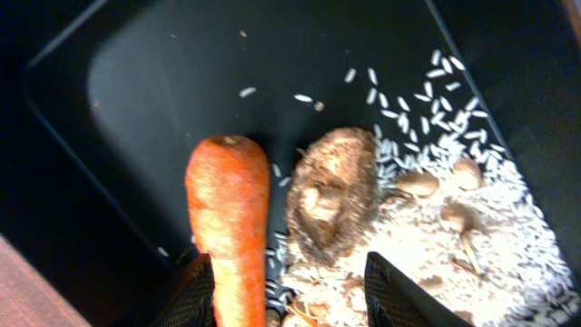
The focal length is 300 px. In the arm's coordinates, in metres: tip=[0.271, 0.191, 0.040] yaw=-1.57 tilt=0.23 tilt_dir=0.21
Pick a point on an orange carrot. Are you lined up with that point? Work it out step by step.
Orange carrot: at (229, 218)
Where the gripper would land: (292, 231)
Error right in the image: about -0.023 m
Error up in the image: about 0.010 m
Image right, in the arm's axes = (cos(yaw), sin(yaw)) = (cos(-1.57), sin(-1.57)) = (0.001, -1.000)
Image up, in the arm's axes = (-sin(yaw), cos(yaw)) = (1.000, 0.001)
Move = error right * image right + error up * image up = -0.023 * (0.001, -1.000) + 0.010 * (1.000, 0.001) = (0.010, 0.023) m
New position = tip + move = (0.271, 0.191) + (0.010, 0.023) = (0.281, 0.214) m
Distance to move = sqrt(0.010^2 + 0.023^2) = 0.025 m
Lined up (within 0.02 m)? 0.025 >= 0.02, so no
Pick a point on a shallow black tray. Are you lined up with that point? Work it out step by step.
Shallow black tray: at (137, 109)
Where the gripper would land: (292, 231)
Error right in the image: about -0.072 m
Error up in the image: about 0.047 m
Image right, in the arm's axes = (cos(yaw), sin(yaw)) = (cos(-1.57), sin(-1.57)) = (0.001, -1.000)
Image up, in the arm's axes = (-sin(yaw), cos(yaw)) = (1.000, 0.001)
Move = error right * image right + error up * image up = -0.072 * (0.001, -1.000) + 0.047 * (1.000, 0.001) = (0.047, 0.072) m
New position = tip + move = (0.271, 0.191) + (0.047, 0.072) = (0.318, 0.263) m
Distance to move = sqrt(0.047^2 + 0.072^2) = 0.086 m
Lined up (within 0.02 m)? 0.086 >= 0.02, so no
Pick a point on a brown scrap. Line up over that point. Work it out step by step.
Brown scrap: at (331, 194)
Where the gripper would land: (292, 231)
Error right in the image: about 0.015 m
Error up in the image: about 0.018 m
Image right, in the arm's axes = (cos(yaw), sin(yaw)) = (cos(-1.57), sin(-1.57)) = (0.001, -1.000)
Image up, in the arm's axes = (-sin(yaw), cos(yaw)) = (1.000, 0.001)
Move = error right * image right + error up * image up = 0.015 * (0.001, -1.000) + 0.018 * (1.000, 0.001) = (0.018, -0.015) m
New position = tip + move = (0.271, 0.191) + (0.018, -0.015) = (0.289, 0.176) m
Distance to move = sqrt(0.018^2 + (-0.015)^2) = 0.023 m
Lined up before the move (within 0.02 m)? 0.023 >= 0.02, so no
